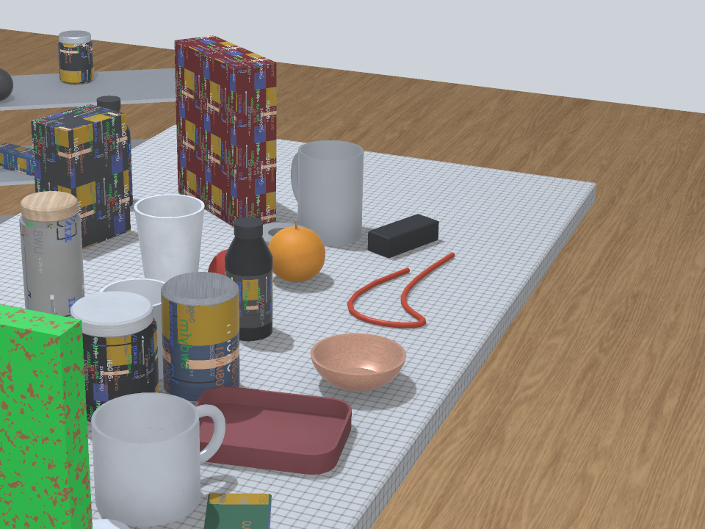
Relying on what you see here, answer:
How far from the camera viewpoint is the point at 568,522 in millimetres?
2975

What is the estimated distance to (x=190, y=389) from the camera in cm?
138.8

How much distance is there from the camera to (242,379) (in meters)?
1.45

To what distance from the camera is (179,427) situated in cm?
125.1

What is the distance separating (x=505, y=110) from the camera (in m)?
5.74

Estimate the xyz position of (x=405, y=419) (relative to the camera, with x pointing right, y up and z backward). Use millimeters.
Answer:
(50, -146, -1379)

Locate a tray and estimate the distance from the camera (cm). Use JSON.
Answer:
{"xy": [277, 429], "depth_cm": 134.9}

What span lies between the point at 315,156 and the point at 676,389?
196.1 cm

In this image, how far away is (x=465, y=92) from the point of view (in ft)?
19.62

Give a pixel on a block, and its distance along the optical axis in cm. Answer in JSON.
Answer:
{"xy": [402, 236], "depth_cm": 175.8}

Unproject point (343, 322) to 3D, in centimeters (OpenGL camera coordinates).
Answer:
(-1.0, -6.3, -157.8)

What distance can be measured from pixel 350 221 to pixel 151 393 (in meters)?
0.58

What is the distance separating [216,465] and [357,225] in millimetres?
566

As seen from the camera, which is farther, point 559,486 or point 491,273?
point 559,486

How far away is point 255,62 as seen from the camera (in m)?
1.78

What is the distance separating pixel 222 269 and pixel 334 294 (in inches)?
5.43

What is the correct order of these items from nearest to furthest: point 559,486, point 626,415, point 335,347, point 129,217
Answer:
1. point 335,347
2. point 129,217
3. point 559,486
4. point 626,415

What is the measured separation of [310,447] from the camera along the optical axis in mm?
1319

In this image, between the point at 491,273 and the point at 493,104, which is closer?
the point at 491,273
